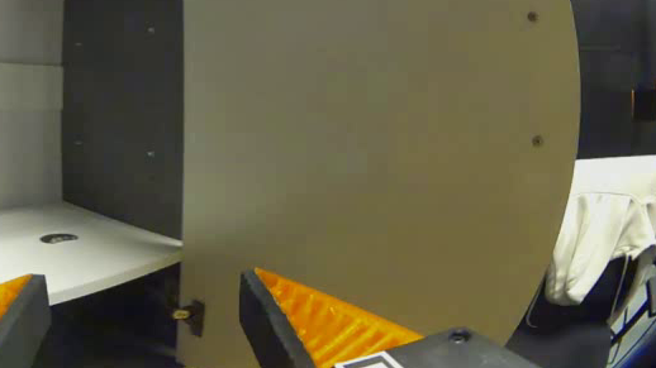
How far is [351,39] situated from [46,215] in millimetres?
441

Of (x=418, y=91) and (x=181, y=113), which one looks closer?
(x=418, y=91)

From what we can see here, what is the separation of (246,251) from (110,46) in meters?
0.329

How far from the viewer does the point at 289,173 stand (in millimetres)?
370

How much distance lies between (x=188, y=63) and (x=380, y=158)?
0.227 metres

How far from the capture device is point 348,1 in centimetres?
32.1

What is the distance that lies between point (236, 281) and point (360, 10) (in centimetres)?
31.8

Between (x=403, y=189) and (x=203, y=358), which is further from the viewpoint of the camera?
(x=203, y=358)

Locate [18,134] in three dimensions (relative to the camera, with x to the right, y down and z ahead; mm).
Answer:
(-401, -59, 414)

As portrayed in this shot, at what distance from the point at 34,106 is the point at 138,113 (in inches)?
6.78

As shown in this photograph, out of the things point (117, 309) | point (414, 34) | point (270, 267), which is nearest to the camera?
point (414, 34)

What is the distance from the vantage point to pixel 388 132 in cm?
33.9

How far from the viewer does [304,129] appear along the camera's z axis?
359 mm

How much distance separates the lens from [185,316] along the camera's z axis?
17.40 inches

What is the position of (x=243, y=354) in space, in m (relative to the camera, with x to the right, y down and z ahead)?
(-0.071, 0.225, 0.429)

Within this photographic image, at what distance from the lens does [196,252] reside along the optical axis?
16.76 inches

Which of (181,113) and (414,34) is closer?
(414,34)

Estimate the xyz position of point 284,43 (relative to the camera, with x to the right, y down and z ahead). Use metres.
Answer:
(-0.035, -0.142, 0.346)

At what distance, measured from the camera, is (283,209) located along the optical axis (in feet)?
1.245

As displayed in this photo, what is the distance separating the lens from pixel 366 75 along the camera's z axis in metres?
0.332

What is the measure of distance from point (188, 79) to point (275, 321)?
13.47 inches

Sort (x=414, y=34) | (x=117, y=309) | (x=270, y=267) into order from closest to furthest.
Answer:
(x=414, y=34), (x=270, y=267), (x=117, y=309)

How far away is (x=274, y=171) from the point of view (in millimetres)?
375
